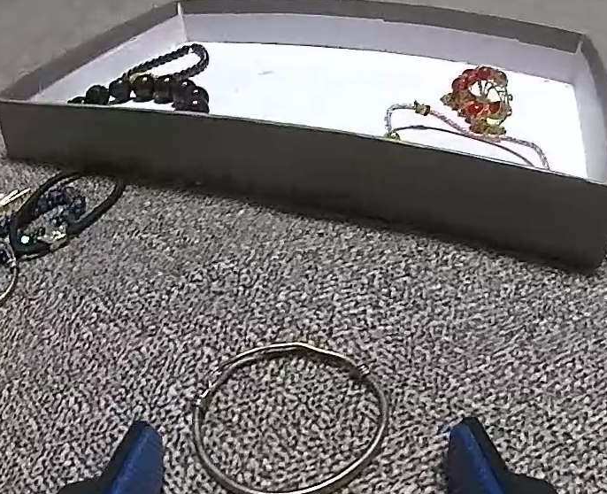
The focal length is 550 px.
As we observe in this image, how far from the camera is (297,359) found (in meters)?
0.15

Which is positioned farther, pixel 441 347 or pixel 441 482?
pixel 441 347

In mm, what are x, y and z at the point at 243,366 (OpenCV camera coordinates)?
(-17, 33, 150)

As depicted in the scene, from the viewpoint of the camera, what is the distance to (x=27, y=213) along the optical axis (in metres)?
0.22

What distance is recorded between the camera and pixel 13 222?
21.2cm

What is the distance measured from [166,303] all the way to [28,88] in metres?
0.18

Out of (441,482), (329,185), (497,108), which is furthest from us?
(497,108)

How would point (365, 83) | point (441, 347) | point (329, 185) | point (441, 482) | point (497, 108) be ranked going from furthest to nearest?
point (365, 83) → point (497, 108) → point (329, 185) → point (441, 347) → point (441, 482)

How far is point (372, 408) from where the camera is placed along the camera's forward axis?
0.14m

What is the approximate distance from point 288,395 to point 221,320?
0.04 metres

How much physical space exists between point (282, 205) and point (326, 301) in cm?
5.6

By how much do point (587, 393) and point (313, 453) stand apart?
0.08 m

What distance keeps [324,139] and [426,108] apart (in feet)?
0.34

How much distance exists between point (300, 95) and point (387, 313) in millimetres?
174

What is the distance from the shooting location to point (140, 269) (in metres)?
0.18

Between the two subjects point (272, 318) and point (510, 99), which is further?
point (510, 99)

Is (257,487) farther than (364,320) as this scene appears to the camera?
No

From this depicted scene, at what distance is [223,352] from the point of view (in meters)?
0.15

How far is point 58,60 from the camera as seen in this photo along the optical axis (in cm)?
29.2

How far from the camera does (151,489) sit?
0.10 m

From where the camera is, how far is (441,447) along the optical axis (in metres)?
0.12

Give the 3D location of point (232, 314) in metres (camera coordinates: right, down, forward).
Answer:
(-0.022, 0.021, 0.166)

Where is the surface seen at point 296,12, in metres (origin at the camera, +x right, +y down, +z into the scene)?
(-0.004, -0.163, 0.355)
